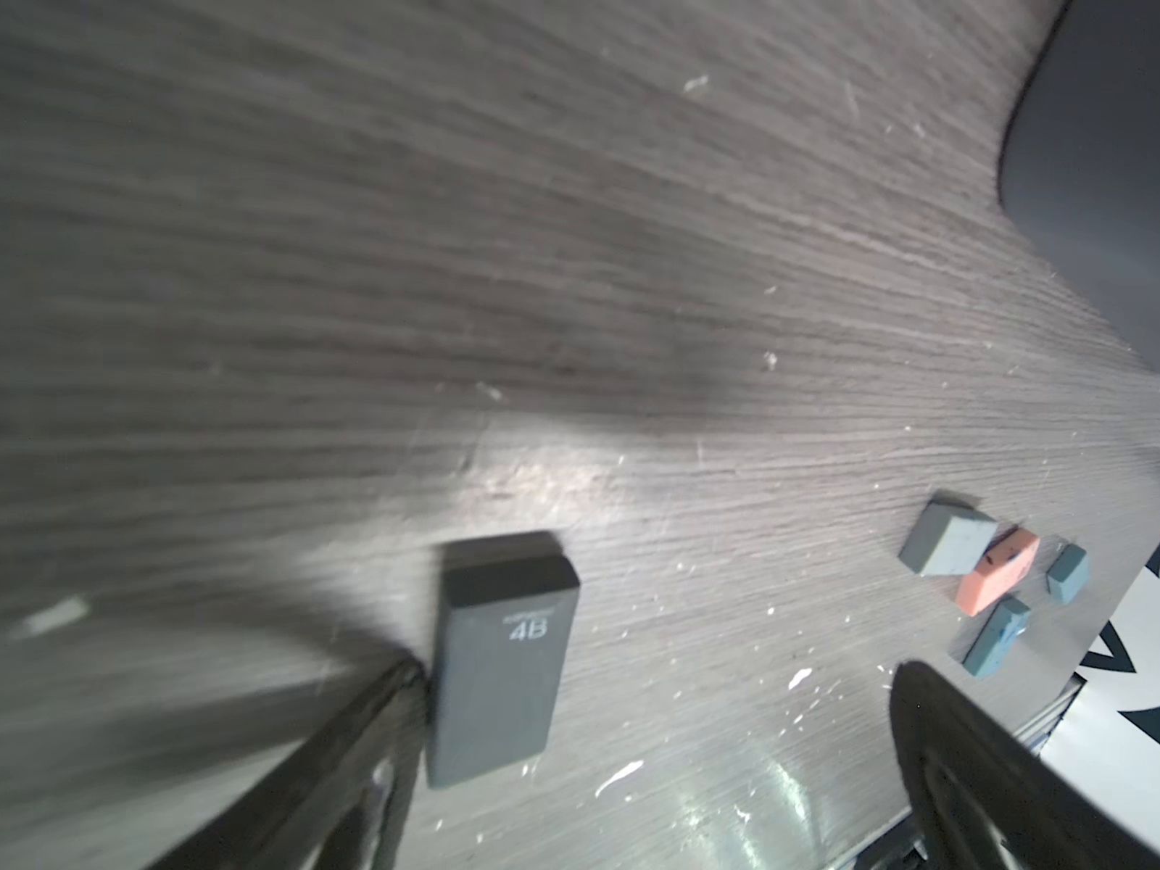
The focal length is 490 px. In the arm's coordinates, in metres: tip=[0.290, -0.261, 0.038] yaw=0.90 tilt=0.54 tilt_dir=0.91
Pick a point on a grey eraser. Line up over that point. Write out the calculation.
Grey eraser: at (508, 605)
Going straight down, the gripper lands at: (597, 607)
Error right in the image ≈ -0.021 m
Error up in the image ≈ 0.019 m
Image right, in the arm's axes = (cos(yaw), sin(yaw)) = (cos(0.90), sin(0.90)) = (0.622, 0.783)
Image up, in the arm's axes = (-sin(yaw), cos(yaw)) = (-0.783, 0.622)
Move = error right × image right + error up × image up = -0.021 × (0.622, 0.783) + 0.019 × (-0.783, 0.622) = (-0.028, -0.005) m
New position = tip + move = (0.290, -0.261) + (-0.028, -0.005) = (0.262, -0.266) m
Length of the move = √((-0.028)² + (-0.005)²) = 0.028 m
Lined up already (within 0.02 m)? 0.028 ≥ 0.02, so no
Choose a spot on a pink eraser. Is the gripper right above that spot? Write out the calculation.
Pink eraser: at (1006, 560)
Going straight down, the gripper lands at: (597, 607)
Error right in the image ≈ 0.202 m
Error up in the image ≈ -0.070 m (as if seen from straight overhead; perspective puts the point's pixel above the landing spot)
Image right, in the arm's axes = (cos(yaw), sin(yaw)) = (cos(0.90), sin(0.90)) = (0.622, 0.783)
Image up, in the arm's axes = (-sin(yaw), cos(yaw)) = (-0.783, 0.622)
Move = error right × image right + error up × image up = 0.202 × (0.622, 0.783) + (-0.070) × (-0.783, 0.622) = (0.180, 0.115) m
New position = tip + move = (0.290, -0.261) + (0.180, 0.115) = (0.470, -0.146) m
Length of the move = √(0.180² + 0.115²) = 0.214 m
Lined up (within 0.02 m)? 0.214 ≥ 0.02, so no
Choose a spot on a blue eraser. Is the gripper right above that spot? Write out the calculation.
Blue eraser: at (1006, 623)
Going straight down, the gripper lands at: (597, 607)
Error right in the image ≈ 0.242 m
Error up in the image ≈ -0.132 m
Image right, in the arm's axes = (cos(yaw), sin(yaw)) = (cos(0.90), sin(0.90)) = (0.622, 0.783)
Image up, in the arm's axes = (-sin(yaw), cos(yaw)) = (-0.783, 0.622)
Move = error right × image right + error up × image up = 0.242 × (0.622, 0.783) + (-0.132) × (-0.783, 0.622) = (0.254, 0.107) m
New position = tip + move = (0.290, -0.261) + (0.254, 0.107) = (0.544, -0.154) m
Length of the move = √(0.254² + 0.107²) = 0.276 m
Lined up (within 0.02 m)? 0.276 ≥ 0.02, so no
